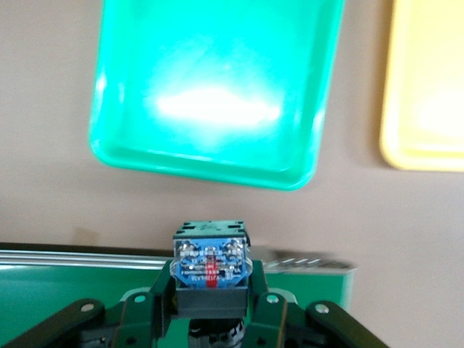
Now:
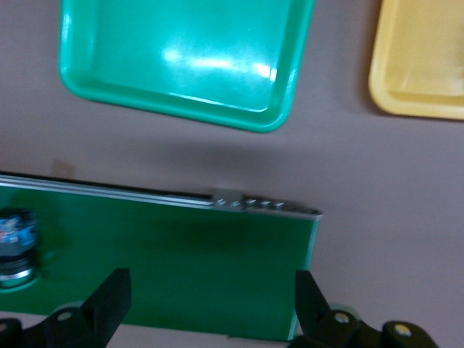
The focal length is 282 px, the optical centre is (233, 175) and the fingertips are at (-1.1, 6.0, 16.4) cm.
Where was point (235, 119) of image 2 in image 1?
[261, 179]
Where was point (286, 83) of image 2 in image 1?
[308, 144]
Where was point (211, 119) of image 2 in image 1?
[238, 181]
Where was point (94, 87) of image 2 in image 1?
[123, 155]
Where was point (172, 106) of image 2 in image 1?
[199, 171]
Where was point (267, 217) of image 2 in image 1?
[303, 276]
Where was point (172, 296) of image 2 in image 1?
out of view
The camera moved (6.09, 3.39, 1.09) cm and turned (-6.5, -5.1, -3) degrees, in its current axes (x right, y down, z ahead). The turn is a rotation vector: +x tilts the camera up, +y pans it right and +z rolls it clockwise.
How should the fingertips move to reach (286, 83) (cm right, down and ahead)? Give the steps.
Match in image 1: (308, 144)
Lens distortion: small
Without the rotation = (308, 144) rotated by (6.5, 5.1, 3) degrees = (340, 115)
Parallax in x = 340 - 286 = 54 px
Pixels from centre = 340 - 233 = 107 px
Depth = (focal length * move right - pixels from centre * move ahead) / parallax = (282 * 6.09 - 107 * 1.09) / 54 = (1717.38 - 116.63) / 54 = 1600.75 / 54 = 29.6 cm
Right of the camera = (x - centre x) * depth / focal length = (286 - 233) * 29.6 / 282 = 5.6 cm
Down from the camera = (y - centre y) * depth / focal length = (83 - 175) * 29.6 / 282 = -9.7 cm
Offset = (right, down, depth) - fingertips = (5.6, -9.7, 29.6) - (-1.1, 6.0, 16.4) = (6.7, -15.7, 13.2) cm
Would closing now pinch that exact spot? no
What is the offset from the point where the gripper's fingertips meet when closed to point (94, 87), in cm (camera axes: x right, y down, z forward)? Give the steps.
Match in image 1: (123, 155)
Lens distortion: small
Without the rotation = (123, 155) rotated by (6.5, 5.1, 3) degrees = (152, 118)
Parallax in x = 152 - 94 = 58 px
Pixels from centre = 152 - 233 = -81 px
Depth = (focal length * move right - pixels from centre * move ahead) / parallax = (282 * 6.09 - (-81) * 1.09) / 58 = (1717.38 - (-88.29)) / 58 = 1805.67 / 58 = 31.1 cm
Right of the camera: about -15.6 cm
Down from the camera: about -9.8 cm
Offset = (right, down, depth) - fingertips = (-15.6, -9.8, 31.1) - (-1.1, 6.0, 16.4) = (-14.5, -15.8, 14.7) cm
Would closing now pinch that exact spot? no
